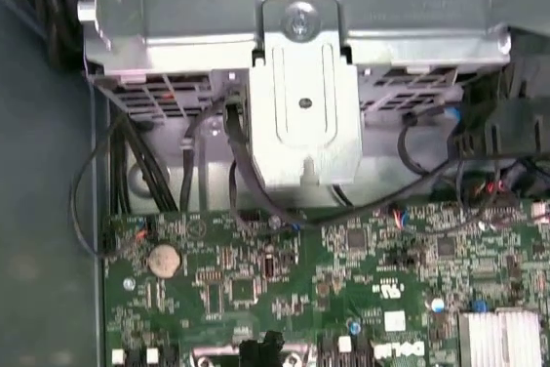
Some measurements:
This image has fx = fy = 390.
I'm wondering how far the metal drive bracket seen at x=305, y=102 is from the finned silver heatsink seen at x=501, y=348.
Straight-line distance, the finned silver heatsink seen at x=501, y=348 to the metal drive bracket seen at x=305, y=102: 20.5 cm.

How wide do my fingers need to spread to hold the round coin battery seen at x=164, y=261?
Width-wise, the round coin battery seen at x=164, y=261 comes in at 2.3 cm.

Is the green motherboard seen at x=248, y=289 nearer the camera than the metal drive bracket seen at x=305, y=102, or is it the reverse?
The nearer to the camera, of the green motherboard seen at x=248, y=289 and the metal drive bracket seen at x=305, y=102, is the metal drive bracket.

